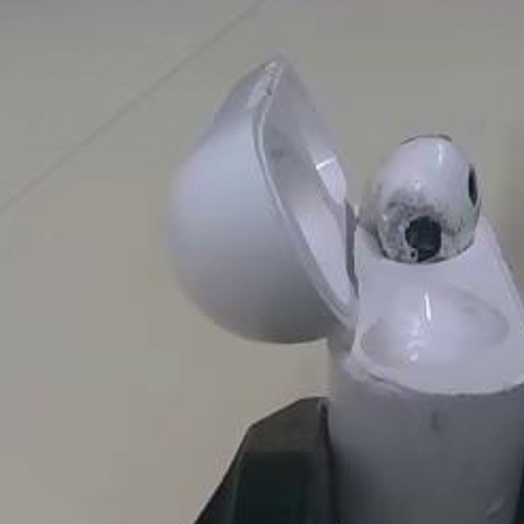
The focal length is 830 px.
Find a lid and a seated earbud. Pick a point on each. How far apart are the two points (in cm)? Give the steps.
Lid: at (240, 213), depth: about 7.2 cm
Seated earbud: at (416, 202), depth: about 8.4 cm
Gap across the image: about 1.6 cm
Depth gap = 8.4 - 7.2 = 1.2 cm
Distance = sqrt(gap across the image^2 + depth gap^2) = sqrt(1.6^2 + 1.2^2) = 2.0 cm
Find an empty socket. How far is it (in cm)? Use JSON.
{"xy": [440, 342], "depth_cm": 7.7}
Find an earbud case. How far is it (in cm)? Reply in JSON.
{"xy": [435, 478], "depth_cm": 7.8}
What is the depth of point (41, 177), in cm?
39.1
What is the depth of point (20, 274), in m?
0.32
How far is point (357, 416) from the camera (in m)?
0.08
